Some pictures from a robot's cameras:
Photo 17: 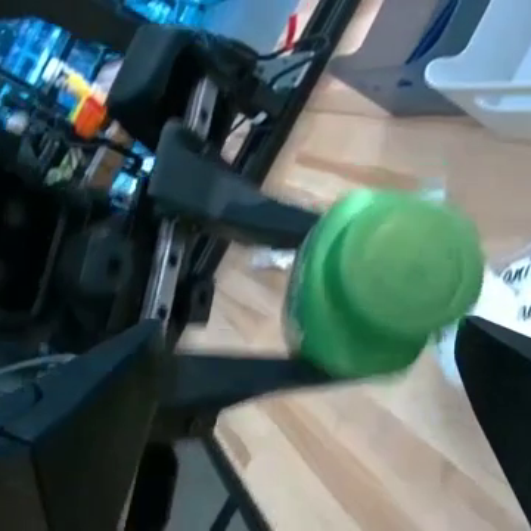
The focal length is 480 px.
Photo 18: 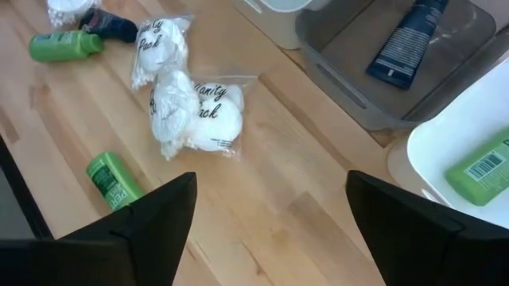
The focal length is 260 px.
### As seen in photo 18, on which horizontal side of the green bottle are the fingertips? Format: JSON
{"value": "right"}

